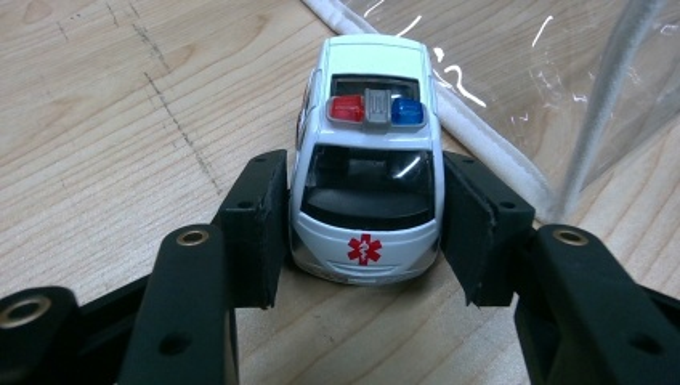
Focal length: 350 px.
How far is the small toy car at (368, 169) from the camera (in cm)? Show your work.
Actual span: about 6.7 cm
Endpoints: (361, 282), (377, 36)
Apparent span = sqrt((377 - 361)^2 + (282 - 36)^2) = 247 px
Distance from the camera = focal length * actual span / apparent span = 350 * 6.7 / 247 = 9.5 cm
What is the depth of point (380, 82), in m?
0.092
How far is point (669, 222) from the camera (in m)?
0.112
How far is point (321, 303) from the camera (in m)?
0.098
